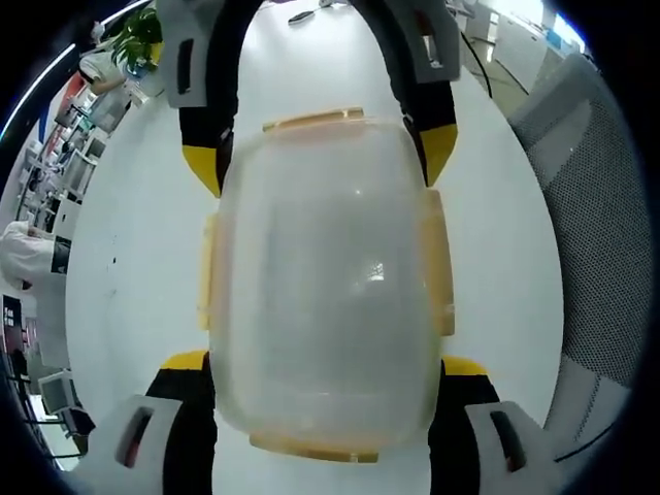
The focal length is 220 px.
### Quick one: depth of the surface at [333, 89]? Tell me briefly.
Close to 8.4 inches.

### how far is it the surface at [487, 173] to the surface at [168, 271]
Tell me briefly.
Roughly 13.6 inches.

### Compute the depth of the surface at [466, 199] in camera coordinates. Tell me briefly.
About 6.1 inches.

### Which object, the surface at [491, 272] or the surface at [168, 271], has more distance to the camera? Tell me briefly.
The surface at [168, 271] lies farther out.

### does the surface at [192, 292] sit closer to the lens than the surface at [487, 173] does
no

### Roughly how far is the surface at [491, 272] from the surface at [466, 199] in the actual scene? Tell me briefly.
About 2.5 inches, straight-line.

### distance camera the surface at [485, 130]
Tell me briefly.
It's about 6.5 inches away.

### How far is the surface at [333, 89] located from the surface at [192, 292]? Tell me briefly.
~11.1 inches

